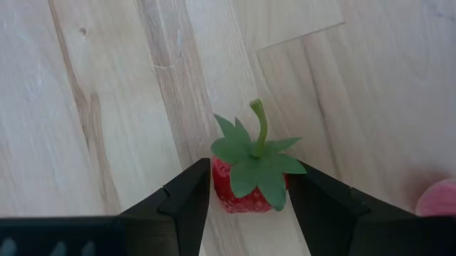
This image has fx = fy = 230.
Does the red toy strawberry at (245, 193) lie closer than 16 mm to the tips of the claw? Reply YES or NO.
NO
